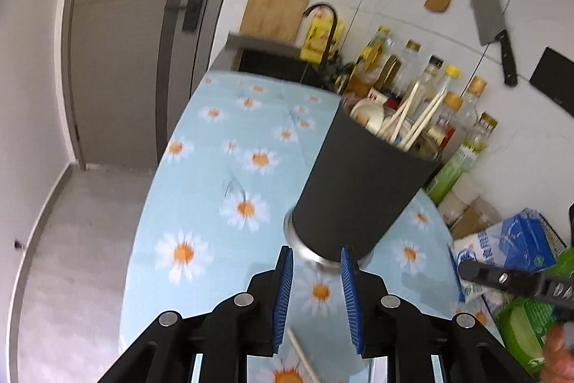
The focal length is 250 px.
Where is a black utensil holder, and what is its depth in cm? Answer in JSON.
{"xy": [357, 188], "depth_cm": 20.5}
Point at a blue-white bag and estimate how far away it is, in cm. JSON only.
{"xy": [515, 245], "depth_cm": 28.3}
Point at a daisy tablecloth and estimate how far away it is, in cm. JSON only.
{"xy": [220, 172], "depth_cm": 32.6}
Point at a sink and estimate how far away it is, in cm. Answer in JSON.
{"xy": [273, 61], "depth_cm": 96.6}
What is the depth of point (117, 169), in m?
1.234
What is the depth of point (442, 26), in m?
0.490
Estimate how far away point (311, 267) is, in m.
0.266
